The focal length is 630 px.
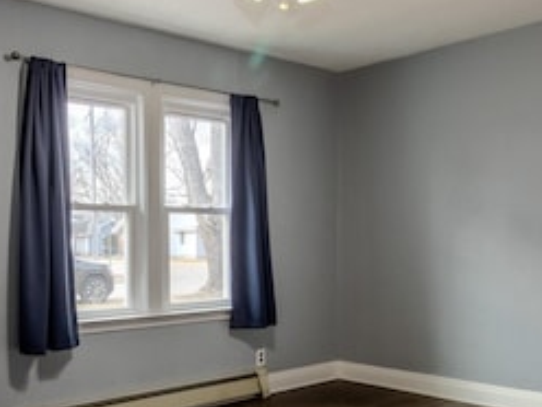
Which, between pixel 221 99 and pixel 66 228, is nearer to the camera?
pixel 66 228

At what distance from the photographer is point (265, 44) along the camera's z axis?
15.8 feet

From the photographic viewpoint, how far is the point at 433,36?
489 cm

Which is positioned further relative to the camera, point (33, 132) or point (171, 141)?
point (171, 141)

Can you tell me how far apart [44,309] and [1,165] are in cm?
84

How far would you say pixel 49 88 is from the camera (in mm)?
3504

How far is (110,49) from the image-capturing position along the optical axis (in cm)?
396

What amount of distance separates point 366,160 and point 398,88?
591 mm

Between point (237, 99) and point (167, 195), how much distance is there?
3.03 ft

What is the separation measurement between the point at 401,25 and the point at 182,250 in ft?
6.65

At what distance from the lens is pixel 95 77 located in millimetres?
3850

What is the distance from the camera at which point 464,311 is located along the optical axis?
494 cm

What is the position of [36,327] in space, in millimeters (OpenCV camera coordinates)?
(-1300, 677, 3284)

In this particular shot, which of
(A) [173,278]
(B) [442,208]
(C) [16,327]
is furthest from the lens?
(B) [442,208]

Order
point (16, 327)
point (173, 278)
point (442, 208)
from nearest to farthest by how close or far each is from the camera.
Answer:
point (16, 327) < point (173, 278) < point (442, 208)

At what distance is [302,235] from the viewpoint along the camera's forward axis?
5.32m

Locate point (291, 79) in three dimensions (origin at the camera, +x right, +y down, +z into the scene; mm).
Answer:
(109, -950, 5318)

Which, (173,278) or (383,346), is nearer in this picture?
(173,278)

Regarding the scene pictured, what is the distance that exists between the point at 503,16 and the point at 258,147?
170cm

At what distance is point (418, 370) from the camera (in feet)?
16.8

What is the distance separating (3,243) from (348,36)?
108 inches

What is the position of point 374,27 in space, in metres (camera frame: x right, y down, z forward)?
(0.61, -1.11, 4.55)

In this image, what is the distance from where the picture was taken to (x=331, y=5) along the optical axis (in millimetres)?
4063
